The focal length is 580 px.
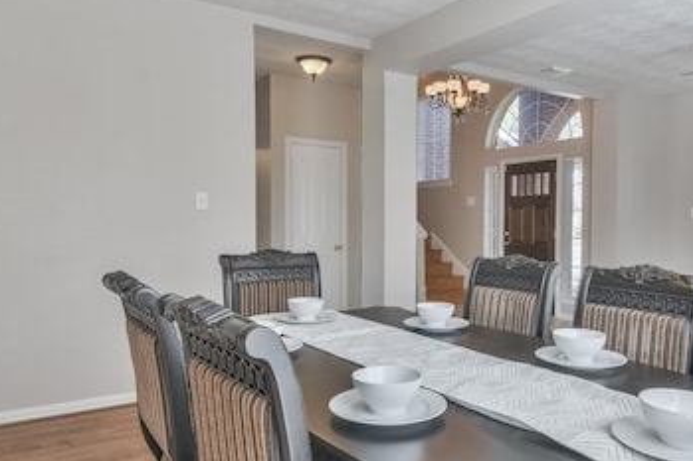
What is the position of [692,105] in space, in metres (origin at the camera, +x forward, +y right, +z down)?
(6.01, 3.78, -1.36)

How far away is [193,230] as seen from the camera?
3963 mm

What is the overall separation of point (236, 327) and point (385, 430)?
48 centimetres

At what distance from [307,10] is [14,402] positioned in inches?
118

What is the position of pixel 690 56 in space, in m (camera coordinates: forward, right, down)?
(4.70, 2.95, -1.49)

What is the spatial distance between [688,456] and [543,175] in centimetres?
629

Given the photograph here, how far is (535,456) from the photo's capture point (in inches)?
42.9

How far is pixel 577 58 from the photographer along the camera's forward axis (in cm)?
480

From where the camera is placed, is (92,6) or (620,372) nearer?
(620,372)

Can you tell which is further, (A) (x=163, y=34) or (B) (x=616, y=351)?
(A) (x=163, y=34)

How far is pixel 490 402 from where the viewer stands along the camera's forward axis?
1.35 m

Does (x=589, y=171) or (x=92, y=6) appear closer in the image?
(x=92, y=6)

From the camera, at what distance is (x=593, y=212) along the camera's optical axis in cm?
622

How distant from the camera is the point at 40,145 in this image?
3.50 m

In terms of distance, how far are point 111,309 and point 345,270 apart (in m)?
2.93

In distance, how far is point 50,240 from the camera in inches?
140

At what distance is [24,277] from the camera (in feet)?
11.4

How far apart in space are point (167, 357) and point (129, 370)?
2.61 m

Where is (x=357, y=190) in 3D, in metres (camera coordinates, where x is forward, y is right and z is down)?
(6.19, 0.14, -0.42)

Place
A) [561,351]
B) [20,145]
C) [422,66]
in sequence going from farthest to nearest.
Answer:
[422,66] > [20,145] > [561,351]

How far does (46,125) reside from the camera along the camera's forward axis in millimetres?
3512

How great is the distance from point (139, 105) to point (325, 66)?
70.0 inches

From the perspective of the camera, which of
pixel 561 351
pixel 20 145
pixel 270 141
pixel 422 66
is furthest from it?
pixel 270 141
